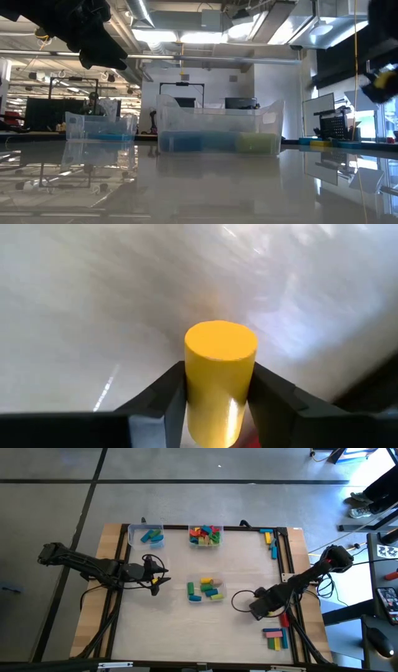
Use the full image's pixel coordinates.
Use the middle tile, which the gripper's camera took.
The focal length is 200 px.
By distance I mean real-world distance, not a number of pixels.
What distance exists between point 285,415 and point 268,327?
0.059 m

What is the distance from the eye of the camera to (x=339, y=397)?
0.497 feet

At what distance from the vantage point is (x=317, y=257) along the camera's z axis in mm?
98

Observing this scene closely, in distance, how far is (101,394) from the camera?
0.132 metres

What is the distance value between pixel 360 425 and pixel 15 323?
0.472 feet

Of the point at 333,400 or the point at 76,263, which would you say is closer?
the point at 76,263

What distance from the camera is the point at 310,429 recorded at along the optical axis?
0.178ft

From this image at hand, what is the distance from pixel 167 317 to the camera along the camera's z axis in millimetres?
108

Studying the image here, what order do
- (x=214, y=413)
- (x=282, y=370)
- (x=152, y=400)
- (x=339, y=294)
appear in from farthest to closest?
(x=282, y=370)
(x=339, y=294)
(x=214, y=413)
(x=152, y=400)

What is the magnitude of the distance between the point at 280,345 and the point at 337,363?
0.045m

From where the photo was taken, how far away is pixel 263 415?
8.5cm

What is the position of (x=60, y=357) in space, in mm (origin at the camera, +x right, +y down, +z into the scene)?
(-80, 13, 116)

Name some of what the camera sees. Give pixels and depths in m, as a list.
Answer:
- yellow cylinder block [220, 381]: 0.077 m

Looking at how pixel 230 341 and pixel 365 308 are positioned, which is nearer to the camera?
pixel 230 341

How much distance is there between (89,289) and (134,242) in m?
0.032

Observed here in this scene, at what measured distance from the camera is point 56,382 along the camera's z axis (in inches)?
4.90

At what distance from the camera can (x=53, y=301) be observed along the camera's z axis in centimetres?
9.9

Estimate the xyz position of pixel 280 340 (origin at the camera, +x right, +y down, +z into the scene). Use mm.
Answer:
(49, 3, 121)
